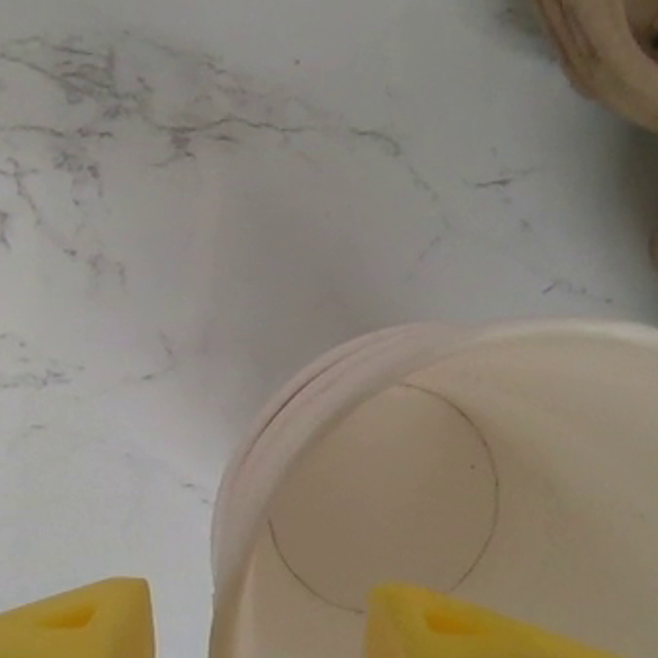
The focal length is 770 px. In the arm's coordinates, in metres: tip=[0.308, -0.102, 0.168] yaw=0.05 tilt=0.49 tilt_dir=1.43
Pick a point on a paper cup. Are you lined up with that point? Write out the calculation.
Paper cup: pixel (590, 481)
Spot straight below the gripper: (219, 452)
Error right in the picture ≈ 0.074 m
Error up in the picture ≈ 0.006 m, after correcting for the viewing angle (in raw pixels, the point is below the landing spot)
Picture right, in the arm's axes = (cos(yaw), sin(yaw)) = (cos(0.05), sin(0.05)) = (0.999, 0.050)
Picture up, in the arm's axes = (-sin(yaw), cos(yaw)) = (-0.050, 0.999)
Move = error right × picture right + error up × picture up = 0.074 × (0.999, 0.050) + 0.006 × (-0.050, 0.999) = (0.074, 0.010) m
New position = tip + move = (0.308, -0.102) + (0.074, 0.010) = (0.382, -0.092) m
Length of the move = √(0.074² + 0.010²) = 0.075 m
Lined up (within 0.02 m)? 0.075 ≥ 0.02, so no
